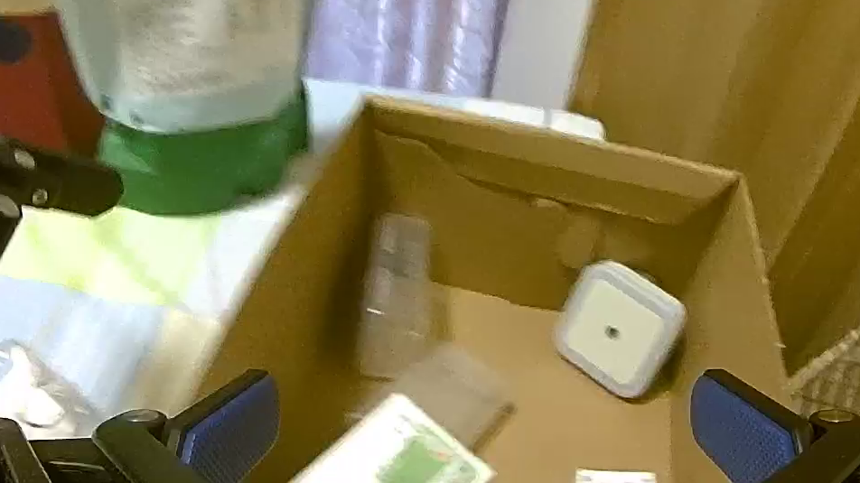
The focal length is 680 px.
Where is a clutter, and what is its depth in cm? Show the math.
Pixel: (619, 329)
Edge pixels: (569, 298), (666, 358)
Size in the image = √((666 − 569)² + (358 − 298)²) = 114 px
Physical size ≈ 6.7 cm
Distance = focal length × physical size ÷ size in the image = 680 × 6.7 ÷ 114 = 40.0 cm
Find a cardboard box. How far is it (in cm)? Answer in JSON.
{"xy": [518, 206], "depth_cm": 39.3}
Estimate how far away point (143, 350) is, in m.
0.362
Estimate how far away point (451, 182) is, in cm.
39.2
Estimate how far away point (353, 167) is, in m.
0.361
